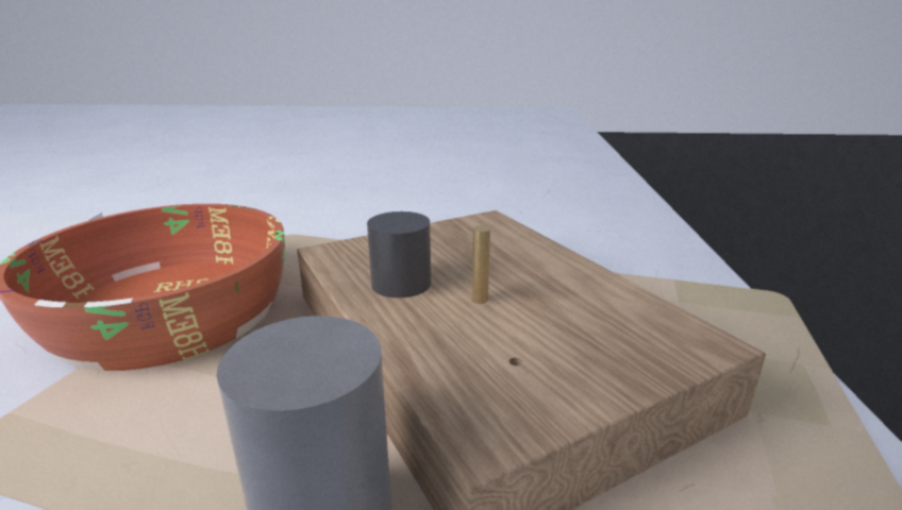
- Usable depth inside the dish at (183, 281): 3.7cm
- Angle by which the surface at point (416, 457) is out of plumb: 0°
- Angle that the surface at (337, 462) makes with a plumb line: 0°
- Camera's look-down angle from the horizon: 24°
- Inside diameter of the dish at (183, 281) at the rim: 12.6cm
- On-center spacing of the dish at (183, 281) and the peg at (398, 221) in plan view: 13.7cm
